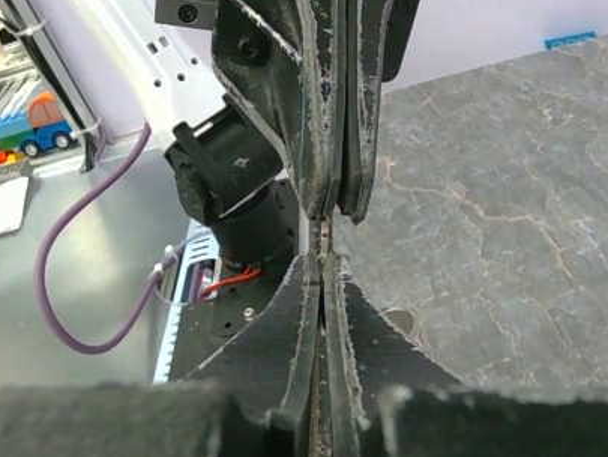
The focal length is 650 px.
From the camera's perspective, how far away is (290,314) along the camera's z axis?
0.104m

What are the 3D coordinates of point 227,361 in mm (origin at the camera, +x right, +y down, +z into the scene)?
(-10, 17, 87)

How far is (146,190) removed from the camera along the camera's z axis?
754 mm

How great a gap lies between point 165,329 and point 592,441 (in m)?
0.554

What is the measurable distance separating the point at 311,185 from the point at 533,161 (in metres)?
0.496

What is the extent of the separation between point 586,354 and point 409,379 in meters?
0.390

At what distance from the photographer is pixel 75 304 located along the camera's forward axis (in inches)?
24.85

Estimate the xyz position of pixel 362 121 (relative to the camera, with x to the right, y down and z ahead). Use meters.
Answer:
(0.013, -0.023, 0.138)

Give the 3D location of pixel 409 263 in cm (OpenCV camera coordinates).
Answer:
(8.7, 2.9, 53.5)

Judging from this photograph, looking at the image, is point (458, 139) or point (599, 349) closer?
point (599, 349)

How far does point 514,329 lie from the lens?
17.88 inches

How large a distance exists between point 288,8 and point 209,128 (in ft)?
1.106

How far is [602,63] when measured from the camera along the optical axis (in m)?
0.667

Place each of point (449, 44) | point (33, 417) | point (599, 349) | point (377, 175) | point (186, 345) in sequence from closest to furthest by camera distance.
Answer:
point (33, 417) < point (599, 349) < point (186, 345) < point (377, 175) < point (449, 44)

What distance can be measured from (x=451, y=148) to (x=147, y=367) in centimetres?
34.9

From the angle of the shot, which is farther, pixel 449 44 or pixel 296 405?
pixel 449 44

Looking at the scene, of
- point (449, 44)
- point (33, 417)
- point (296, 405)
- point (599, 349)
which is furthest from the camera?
point (449, 44)

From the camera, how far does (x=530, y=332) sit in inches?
17.59

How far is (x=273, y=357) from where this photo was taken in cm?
8.7

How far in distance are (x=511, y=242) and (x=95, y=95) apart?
571 millimetres

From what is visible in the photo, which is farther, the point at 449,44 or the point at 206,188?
the point at 449,44

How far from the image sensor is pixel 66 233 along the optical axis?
2.408ft

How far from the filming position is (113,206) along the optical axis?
2.461 ft
